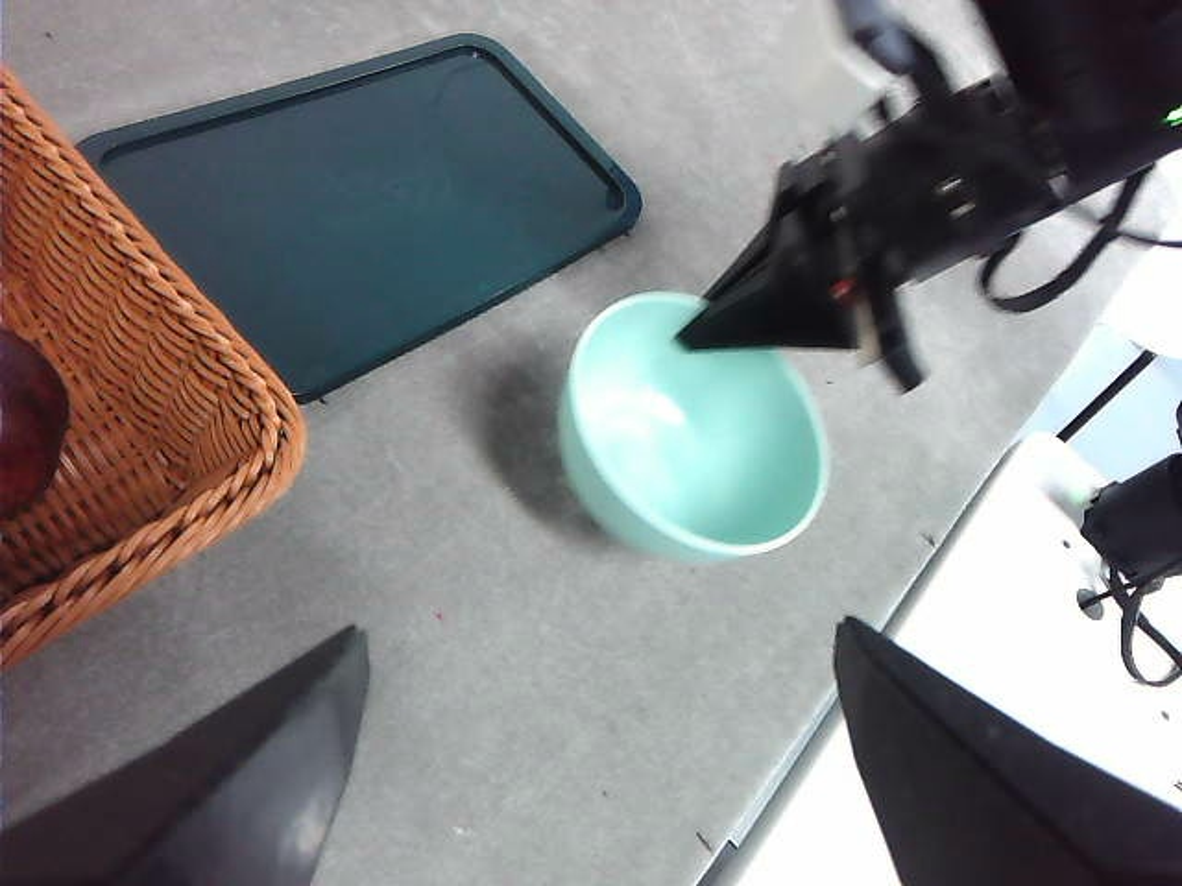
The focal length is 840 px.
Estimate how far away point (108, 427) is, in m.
0.33
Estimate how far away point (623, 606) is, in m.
0.38
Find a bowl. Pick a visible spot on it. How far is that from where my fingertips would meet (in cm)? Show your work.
Where the fingertips would meet: pixel (611, 645), depth ≈ 12.3 cm
Bowl: pixel (691, 432), depth ≈ 41.5 cm
Forward = object depth − fingertip depth = 41.5 − 12.3 = 29.2 cm
Right of the fingertips ≈ 4.2 cm
Down from the fingertips ≈ -3.5 cm
Distance = √(forward² + right² + down²) = √(29.2² + 4.2² + (-3.5)²) = 29.7 cm
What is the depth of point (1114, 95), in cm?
26.7
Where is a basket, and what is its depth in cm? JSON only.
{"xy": [167, 425], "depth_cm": 32.2}
